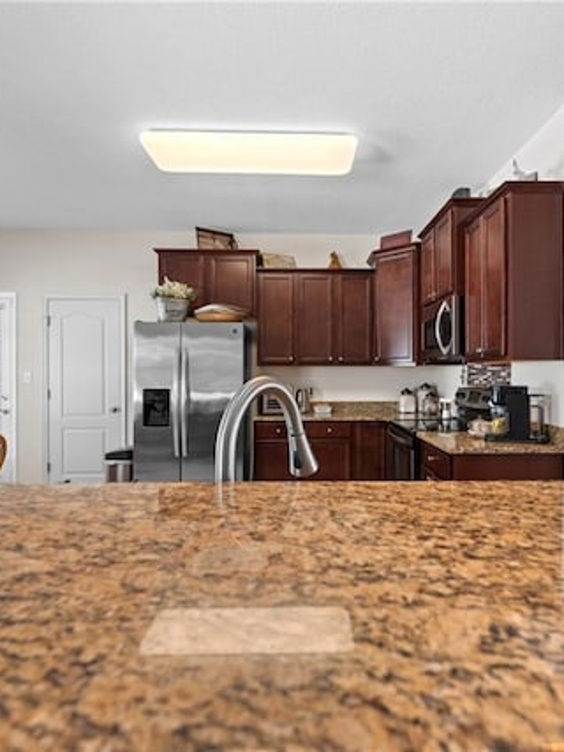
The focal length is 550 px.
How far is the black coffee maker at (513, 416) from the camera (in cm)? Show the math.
Endpoints: (511, 384), (512, 441)
Physical size ≈ 30.6 cm
Size in pixels = √((512 − 511)² + (441 − 384)²) = 57 px
Distance = focal length × physical size ÷ size in pixels = 550 × 30.6 ÷ 57 = 295.3 cm
